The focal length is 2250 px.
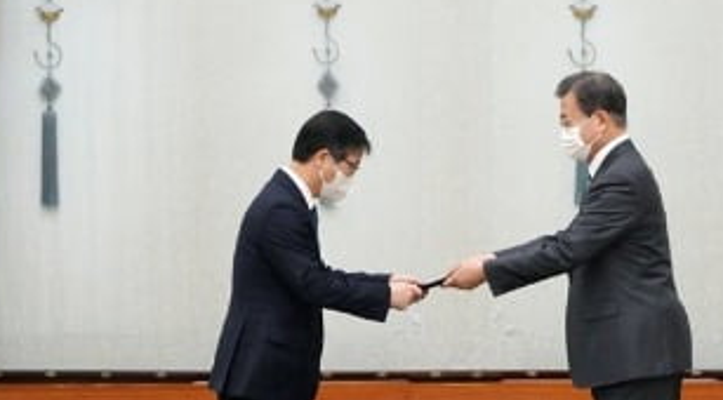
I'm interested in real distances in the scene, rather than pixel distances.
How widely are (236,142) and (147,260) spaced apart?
1.67ft

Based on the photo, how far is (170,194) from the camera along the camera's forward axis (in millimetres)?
7780

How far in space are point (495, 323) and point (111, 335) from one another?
1.32 metres

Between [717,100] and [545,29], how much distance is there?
64cm

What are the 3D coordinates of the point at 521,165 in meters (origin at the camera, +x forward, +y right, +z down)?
(7.75, 0.55, -0.12)

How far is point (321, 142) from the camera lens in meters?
6.05

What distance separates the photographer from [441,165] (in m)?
7.76

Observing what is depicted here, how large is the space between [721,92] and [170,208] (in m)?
1.94

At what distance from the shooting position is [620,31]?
773 cm

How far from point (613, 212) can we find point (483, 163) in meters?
1.78

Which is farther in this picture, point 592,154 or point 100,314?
point 100,314

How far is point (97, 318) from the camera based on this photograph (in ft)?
25.5

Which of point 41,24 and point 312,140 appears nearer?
point 312,140

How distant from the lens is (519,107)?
7.74 meters

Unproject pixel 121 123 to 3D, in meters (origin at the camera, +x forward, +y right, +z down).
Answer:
(7.78, -0.82, -0.26)

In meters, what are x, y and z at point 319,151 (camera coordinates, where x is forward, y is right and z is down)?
(6.06, -0.11, -0.13)

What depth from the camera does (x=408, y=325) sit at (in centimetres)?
774

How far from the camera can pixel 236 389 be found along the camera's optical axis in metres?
5.94

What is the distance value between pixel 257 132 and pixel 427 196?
623 millimetres

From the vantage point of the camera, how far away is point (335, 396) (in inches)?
301

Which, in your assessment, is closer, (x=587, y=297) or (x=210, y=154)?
(x=587, y=297)
